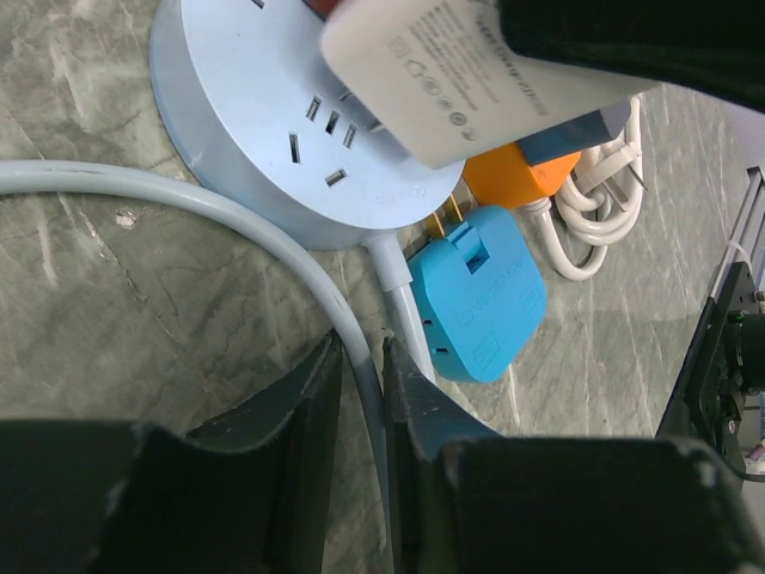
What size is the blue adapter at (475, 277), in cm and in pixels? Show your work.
Actual span ≈ 6.0 cm
Opposite edges: (460, 224), (502, 373)
Span in pixels = √((502 − 460)² + (373 − 224)²) = 155 px
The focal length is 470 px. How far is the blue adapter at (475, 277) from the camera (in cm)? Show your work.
Depth = focal length × actual span / span in pixels = 470 × 6.0 / 155 = 18.2 cm
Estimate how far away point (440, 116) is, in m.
0.108
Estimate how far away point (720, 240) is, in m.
0.427
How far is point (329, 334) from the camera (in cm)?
14.6
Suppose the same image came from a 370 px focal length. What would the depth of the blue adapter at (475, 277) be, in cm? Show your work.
Depth = focal length × actual span / span in pixels = 370 × 6.0 / 155 = 14.3 cm
